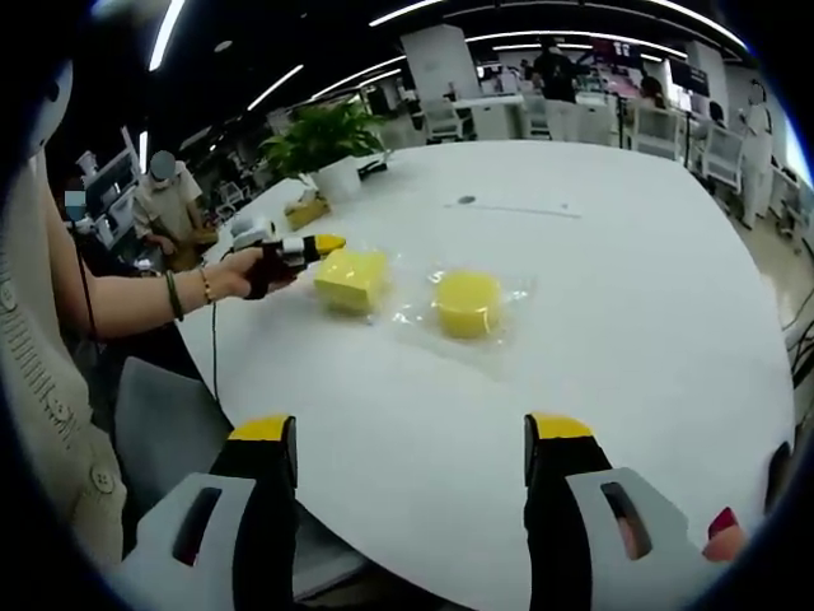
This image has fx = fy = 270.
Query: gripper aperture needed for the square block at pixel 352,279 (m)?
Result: Approx. 0.113 metres.
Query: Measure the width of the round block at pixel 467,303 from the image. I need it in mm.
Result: Approx. 73 millimetres.
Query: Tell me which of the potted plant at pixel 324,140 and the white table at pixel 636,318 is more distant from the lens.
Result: The potted plant.
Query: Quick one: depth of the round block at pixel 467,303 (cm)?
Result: Approx. 29.1 centimetres.
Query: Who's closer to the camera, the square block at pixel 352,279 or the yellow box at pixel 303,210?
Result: The square block.
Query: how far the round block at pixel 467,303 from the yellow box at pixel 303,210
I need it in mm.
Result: Approx. 632 millimetres.
